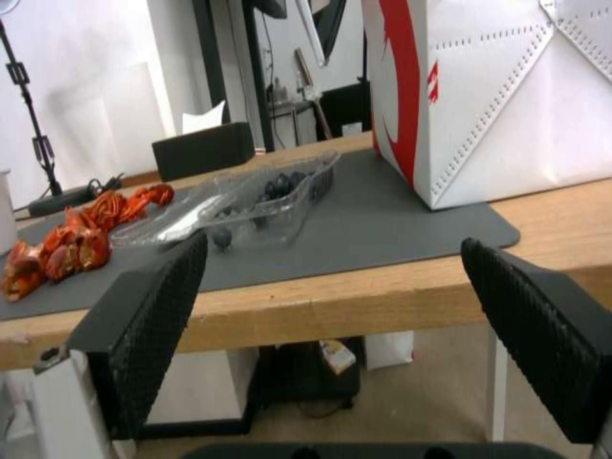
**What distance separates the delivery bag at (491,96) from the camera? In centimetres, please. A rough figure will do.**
24

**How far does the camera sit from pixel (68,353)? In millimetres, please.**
68

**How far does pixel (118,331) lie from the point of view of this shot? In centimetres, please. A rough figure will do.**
7

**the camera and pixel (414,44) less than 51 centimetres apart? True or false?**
true

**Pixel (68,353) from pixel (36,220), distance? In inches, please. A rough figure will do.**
33

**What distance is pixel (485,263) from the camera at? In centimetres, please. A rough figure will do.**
11

